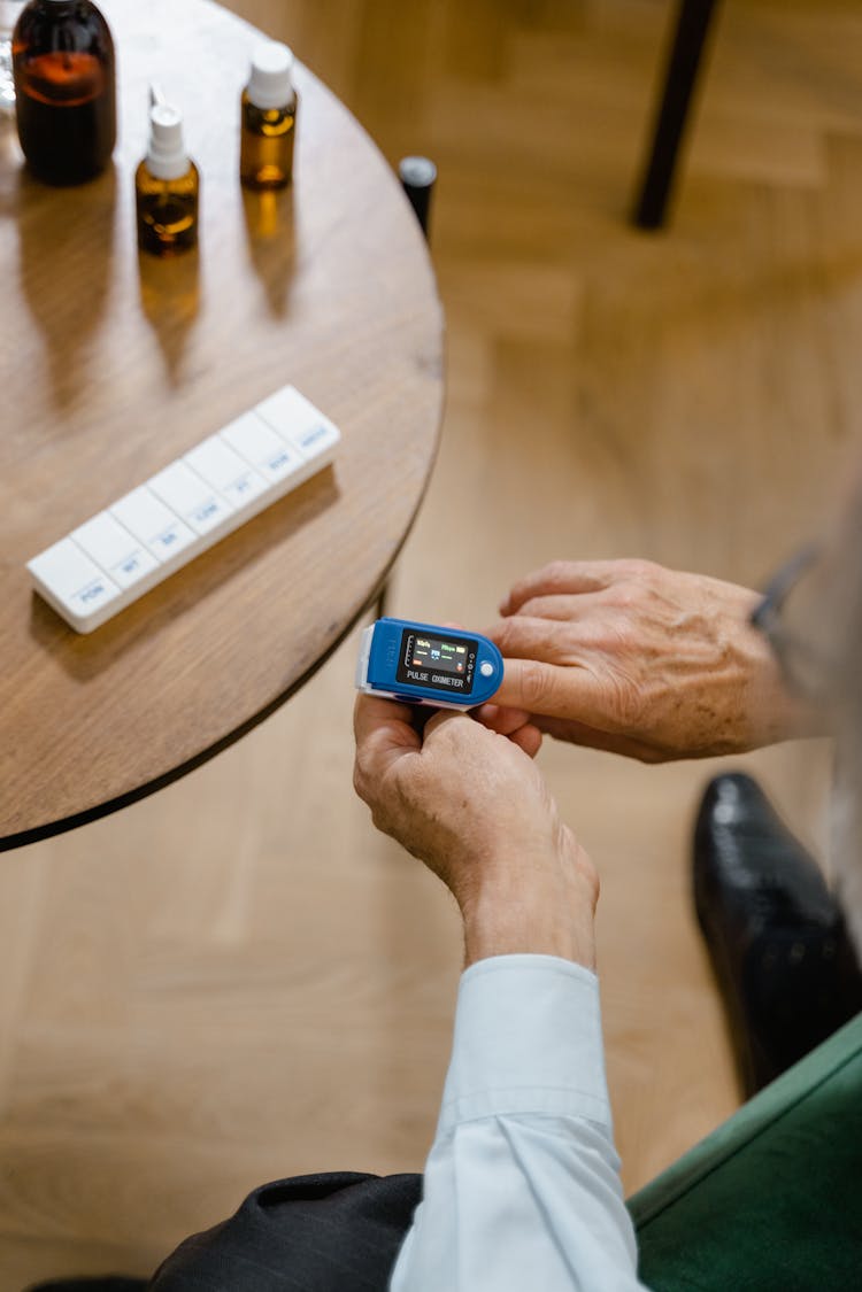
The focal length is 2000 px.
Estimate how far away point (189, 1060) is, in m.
1.175
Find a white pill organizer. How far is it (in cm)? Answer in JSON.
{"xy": [185, 510], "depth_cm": 88.2}
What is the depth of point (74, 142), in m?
0.938
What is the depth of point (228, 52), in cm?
100.7
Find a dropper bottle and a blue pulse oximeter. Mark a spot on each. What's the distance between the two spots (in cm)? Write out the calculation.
Dropper bottle: pixel (167, 187), depth ≈ 93.1 cm
Blue pulse oximeter: pixel (428, 664), depth ≈ 87.5 cm
Offset in the image plane ≈ 25.3 cm
Depth offset = 93.1 - 87.5 = 5.6 cm
Distance = √(offset in the image plane² + depth offset²) = √(25.3² + 5.6²) = 25.9 cm
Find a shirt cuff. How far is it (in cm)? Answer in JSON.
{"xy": [526, 1043], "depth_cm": 79.8}
